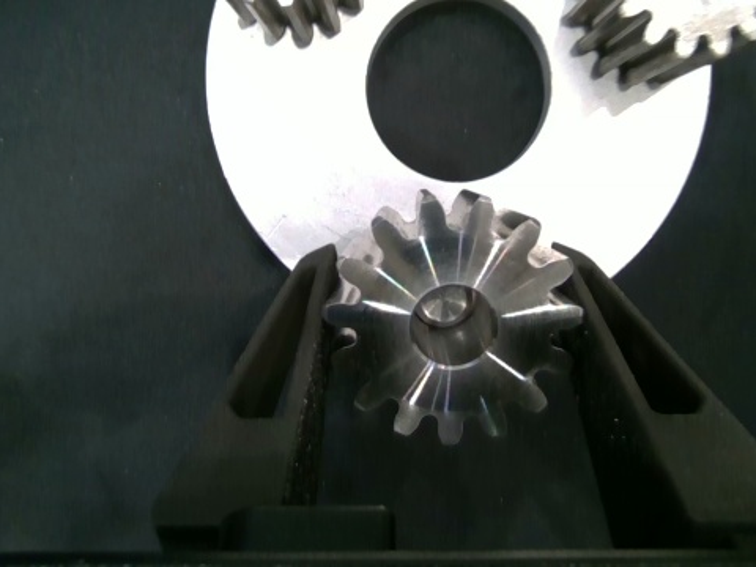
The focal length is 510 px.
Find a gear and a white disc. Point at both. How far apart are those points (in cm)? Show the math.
Gear: pixel (448, 304), depth ≈ 10.2 cm
White disc: pixel (596, 178), depth ≈ 14.1 cm
Offset in the image plane ≈ 5.6 cm
Depth offset = 14.1 - 10.2 = 3.9 cm
Total distance = sqrt(offset in the image plane^2 + depth offset^2) = sqrt(5.6^2 + 3.9^2) = 6.8 cm
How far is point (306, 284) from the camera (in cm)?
10.6
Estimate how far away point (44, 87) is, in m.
0.147
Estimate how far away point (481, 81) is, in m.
0.146
